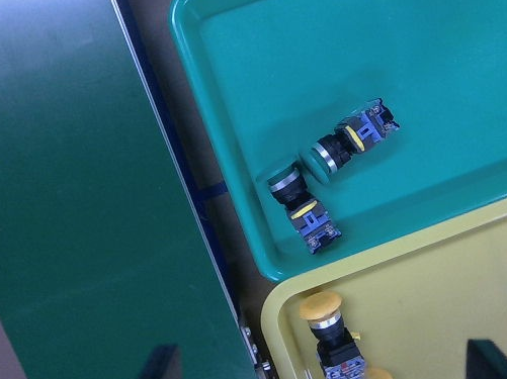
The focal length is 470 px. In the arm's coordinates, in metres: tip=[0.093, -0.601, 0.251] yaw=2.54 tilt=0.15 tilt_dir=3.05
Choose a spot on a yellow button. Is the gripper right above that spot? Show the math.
Yellow button: at (320, 305)
Going straight down, the gripper lands at: (263, 244)
Error right in the image: about 0.046 m
Error up in the image: about -0.053 m
Image right, in the arm's axes = (cos(yaw), sin(yaw)) = (cos(2.54), sin(2.54)) = (-0.824, 0.566)
Image up, in the arm's axes = (-sin(yaw), cos(yaw)) = (-0.566, -0.824)
Move = error right * image right + error up * image up = 0.046 * (-0.824, 0.566) + (-0.053) * (-0.566, -0.824) = (-0.008, 0.070) m
New position = tip + move = (0.093, -0.601) + (-0.008, 0.070) = (0.085, -0.531) m
Length of the move = sqrt((-0.008)^2 + 0.070^2) = 0.070 m
Lined up (within 0.02 m)? 0.070 >= 0.02, so no
